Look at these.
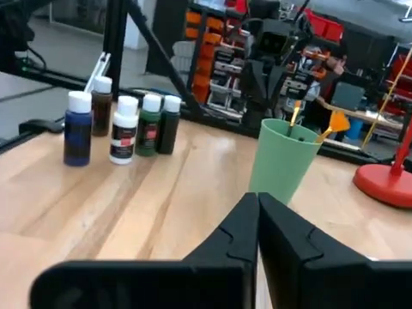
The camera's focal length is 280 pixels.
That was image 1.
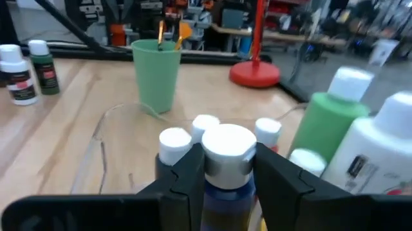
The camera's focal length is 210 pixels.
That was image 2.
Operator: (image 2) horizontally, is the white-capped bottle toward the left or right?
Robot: Right
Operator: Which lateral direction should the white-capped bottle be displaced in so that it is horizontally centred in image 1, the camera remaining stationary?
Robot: Right
